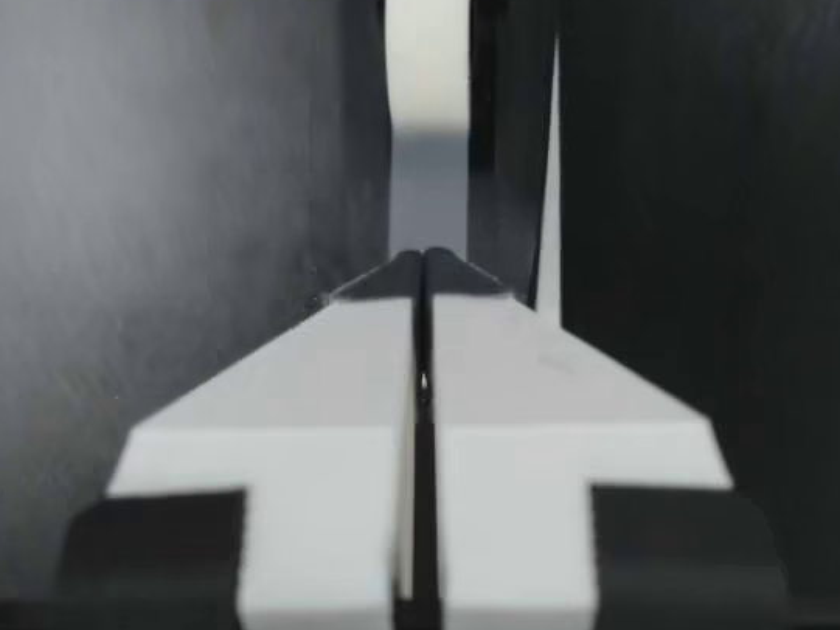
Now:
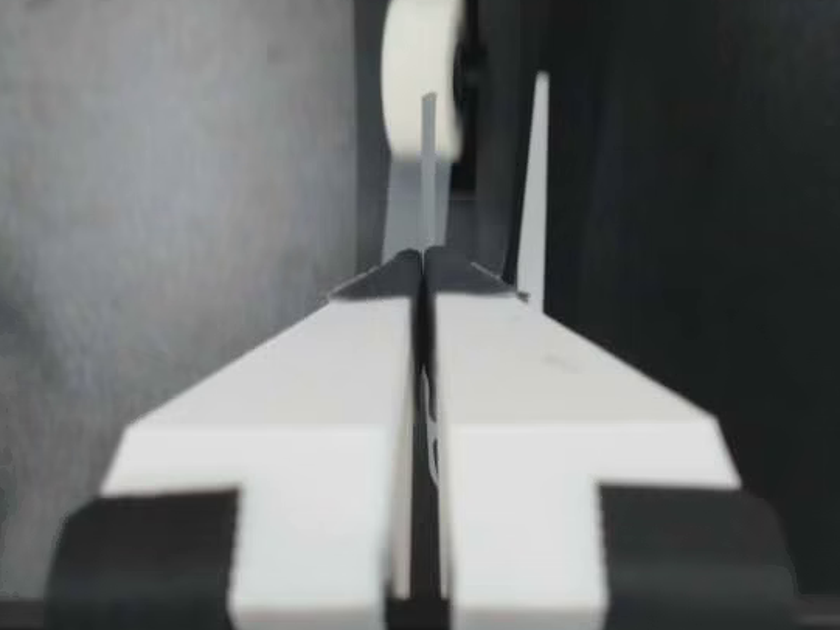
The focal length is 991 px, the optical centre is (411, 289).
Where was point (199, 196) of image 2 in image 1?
[123, 191]
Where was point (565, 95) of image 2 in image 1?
[586, 59]
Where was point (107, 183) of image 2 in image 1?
[1, 178]
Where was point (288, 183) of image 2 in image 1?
[236, 173]
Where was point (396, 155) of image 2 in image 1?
[396, 139]
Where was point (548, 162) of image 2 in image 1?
[560, 139]
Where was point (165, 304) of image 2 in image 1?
[85, 328]
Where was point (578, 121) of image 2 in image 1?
[594, 90]
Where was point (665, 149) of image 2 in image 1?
[699, 122]
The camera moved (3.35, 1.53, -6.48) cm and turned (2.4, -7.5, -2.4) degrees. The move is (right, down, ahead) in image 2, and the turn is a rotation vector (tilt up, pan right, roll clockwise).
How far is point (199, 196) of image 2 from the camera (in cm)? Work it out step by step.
Match in image 1: (123, 191)
Lens distortion: small
Without the rotation = (123, 191) rotated by (-2.4, 7.5, 2.4) degrees = (263, 226)
Parallax in x = 263 - 199 = 64 px
Pixels from centre = 263 - 411 = -148 px
Depth = (focal length * move right - pixels from centre * move ahead) / parallax = (991 * 3.35 - (-148) * (-6.48)) / 64 = (3319.85 - 959.04) / 64 = 2360.81 / 64 = 36.9 cm
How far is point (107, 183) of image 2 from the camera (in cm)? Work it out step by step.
Match in image 1: (1, 178)
Lens distortion: small
Without the rotation = (1, 178) rotated by (-2.4, 7.5, 2.4) degrees = (151, 210)
Parallax in x = 151 - 107 = 44 px
Pixels from centre = 151 - 411 = -260 px
Depth = (focal length * move right - pixels from centre * move ahead) / parallax = (991 * 3.35 - (-260) * (-6.48)) / 44 = (3319.85 - 1684.8) / 44 = 1635.05 / 44 = 37.2 cm
